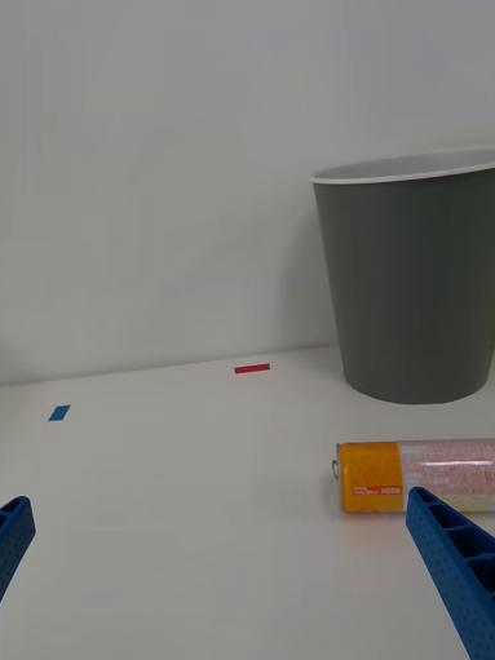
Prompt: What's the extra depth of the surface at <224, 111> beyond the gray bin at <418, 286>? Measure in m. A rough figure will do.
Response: Roughly 0.11 m.

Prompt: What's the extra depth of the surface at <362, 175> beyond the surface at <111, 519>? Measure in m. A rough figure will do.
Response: Roughly 0.18 m.

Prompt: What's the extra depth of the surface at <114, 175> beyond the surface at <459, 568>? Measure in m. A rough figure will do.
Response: Roughly 0.49 m.

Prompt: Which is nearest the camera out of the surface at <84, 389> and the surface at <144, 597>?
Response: The surface at <144, 597>.

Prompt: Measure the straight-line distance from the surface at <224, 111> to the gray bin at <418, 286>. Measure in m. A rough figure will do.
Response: Roughly 0.30 m.

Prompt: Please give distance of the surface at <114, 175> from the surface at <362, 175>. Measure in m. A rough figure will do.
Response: Roughly 0.29 m.

